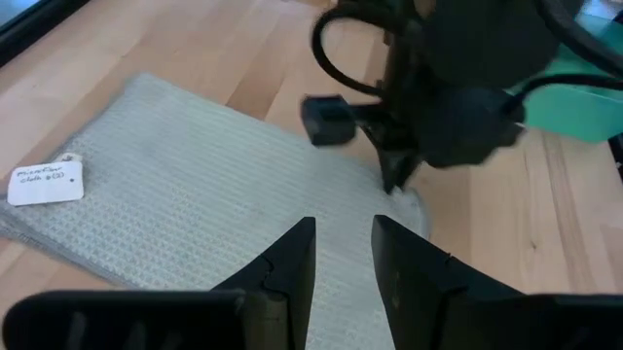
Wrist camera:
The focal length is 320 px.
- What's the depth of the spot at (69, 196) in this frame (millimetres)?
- Approximately 268 millimetres.
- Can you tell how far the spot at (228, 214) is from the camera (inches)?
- 11.1 inches.
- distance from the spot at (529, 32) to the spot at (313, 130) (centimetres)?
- Just about 14.1 centimetres.
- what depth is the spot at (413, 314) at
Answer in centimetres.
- It's 7.3 centimetres away.
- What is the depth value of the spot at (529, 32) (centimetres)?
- Roughly 14.5 centimetres from the viewpoint.
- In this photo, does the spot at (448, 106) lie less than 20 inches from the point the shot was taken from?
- Yes.
